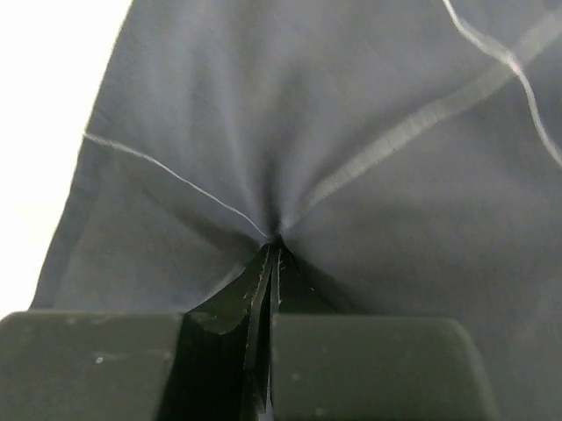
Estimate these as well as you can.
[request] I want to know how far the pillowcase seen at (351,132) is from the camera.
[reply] 14.0 centimetres
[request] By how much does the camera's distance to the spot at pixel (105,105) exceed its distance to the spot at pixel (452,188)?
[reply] 4.9 centimetres
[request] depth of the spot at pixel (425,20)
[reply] 13.3 centimetres
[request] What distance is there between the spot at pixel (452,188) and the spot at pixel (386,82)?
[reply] 4.8 centimetres
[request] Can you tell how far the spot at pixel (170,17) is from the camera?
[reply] 16.5 centimetres
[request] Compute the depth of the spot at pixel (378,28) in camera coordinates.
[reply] 13.7 centimetres
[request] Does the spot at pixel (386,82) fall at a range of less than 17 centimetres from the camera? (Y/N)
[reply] Y
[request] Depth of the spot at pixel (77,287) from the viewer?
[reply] 18.5 centimetres
